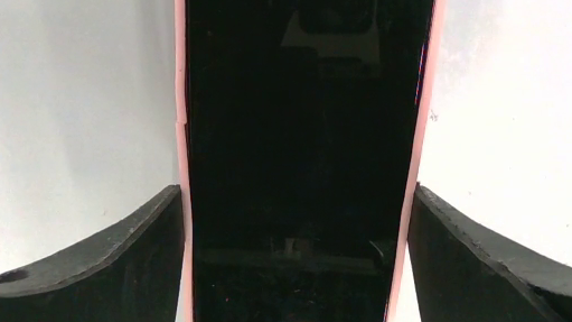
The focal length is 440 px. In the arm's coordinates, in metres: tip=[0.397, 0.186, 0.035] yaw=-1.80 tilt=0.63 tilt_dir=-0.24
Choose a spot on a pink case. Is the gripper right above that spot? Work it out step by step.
Pink case: at (180, 54)
Going straight down, the gripper lands at: (293, 187)
Offset right in the image ≈ -0.032 m
Offset up in the image ≈ 0.045 m
Image right, in the arm's axes = (cos(yaw), sin(yaw)) = (cos(-1.80), sin(-1.80)) = (-0.227, -0.974)
Image up, in the arm's axes = (-sin(yaw), cos(yaw)) = (0.974, -0.227)
Move = offset right × image right + offset up × image up = -0.032 × (-0.227, -0.974) + 0.045 × (0.974, -0.227) = (0.051, 0.021) m
Goal = tip + move = (0.397, 0.186) + (0.051, 0.021) = (0.448, 0.207) m
Length of the move = √(0.051² + 0.021²) = 0.055 m
Lined up (within 0.02 m)? 0.055 ≥ 0.02, so no
